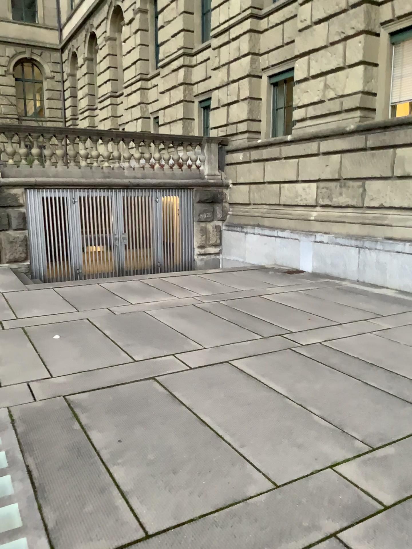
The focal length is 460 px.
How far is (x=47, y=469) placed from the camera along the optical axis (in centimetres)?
253

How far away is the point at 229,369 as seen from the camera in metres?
4.04

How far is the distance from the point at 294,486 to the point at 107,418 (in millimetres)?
1354

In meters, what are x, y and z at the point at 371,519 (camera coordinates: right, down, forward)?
(0.79, 1.20, 2.17)

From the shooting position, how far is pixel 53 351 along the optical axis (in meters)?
4.38

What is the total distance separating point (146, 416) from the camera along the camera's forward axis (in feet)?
10.4

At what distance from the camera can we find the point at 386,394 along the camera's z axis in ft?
11.4

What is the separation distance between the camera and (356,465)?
2592 mm

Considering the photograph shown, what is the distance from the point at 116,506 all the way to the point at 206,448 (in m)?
0.69

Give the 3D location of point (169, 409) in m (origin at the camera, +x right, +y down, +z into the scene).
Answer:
(-0.26, 1.01, 3.27)

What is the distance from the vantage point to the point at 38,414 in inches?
124

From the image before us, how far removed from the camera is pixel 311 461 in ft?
8.65

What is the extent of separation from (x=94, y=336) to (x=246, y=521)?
9.96ft

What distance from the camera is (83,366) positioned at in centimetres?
402

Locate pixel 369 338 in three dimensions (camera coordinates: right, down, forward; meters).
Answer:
(1.72, 0.74, 4.77)

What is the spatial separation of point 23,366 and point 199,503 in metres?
2.35
